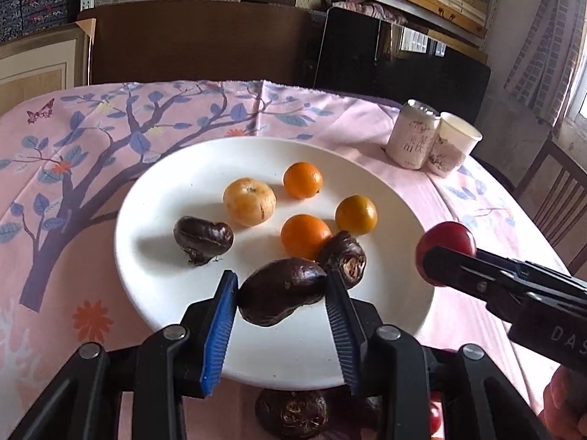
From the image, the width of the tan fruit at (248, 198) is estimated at 39 mm.
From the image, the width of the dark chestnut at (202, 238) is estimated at 34 mm.
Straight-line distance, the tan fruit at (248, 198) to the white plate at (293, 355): 121 mm.
